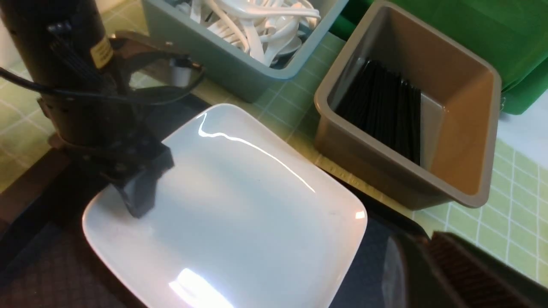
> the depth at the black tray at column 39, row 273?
About 33.2 centimetres.
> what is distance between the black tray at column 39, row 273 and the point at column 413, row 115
About 52.3 centimetres.
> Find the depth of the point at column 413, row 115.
About 60.6 centimetres.
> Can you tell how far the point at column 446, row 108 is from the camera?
About 65.1 centimetres.
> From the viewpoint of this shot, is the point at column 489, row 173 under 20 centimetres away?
No.
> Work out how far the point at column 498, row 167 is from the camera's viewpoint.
About 62.3 centimetres.
